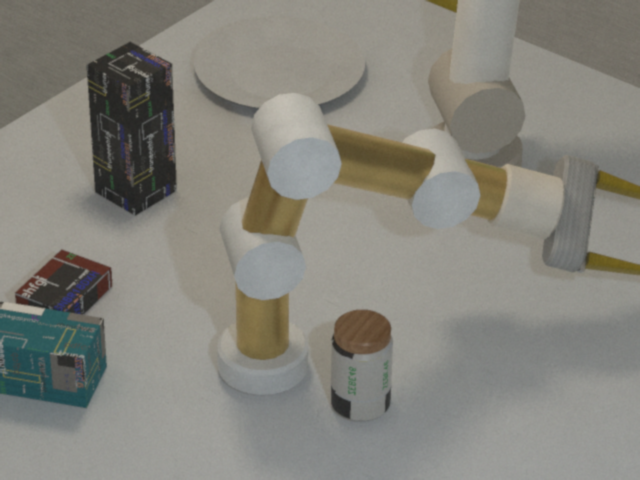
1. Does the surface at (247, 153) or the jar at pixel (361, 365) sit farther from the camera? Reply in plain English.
Comparing the jar at pixel (361, 365) and the surface at (247, 153), the more distant object is the surface at (247, 153).
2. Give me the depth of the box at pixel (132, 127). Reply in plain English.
The range from the camera to the box at pixel (132, 127) is 237 cm.
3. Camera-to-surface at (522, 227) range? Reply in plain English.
The picture puts the surface at (522, 227) at a depth of 220 cm.
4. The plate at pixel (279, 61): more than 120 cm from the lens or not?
Yes.
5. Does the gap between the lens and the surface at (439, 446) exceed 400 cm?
No.
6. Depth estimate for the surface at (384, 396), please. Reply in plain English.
The camera sees the surface at (384, 396) at a depth of 215 cm.
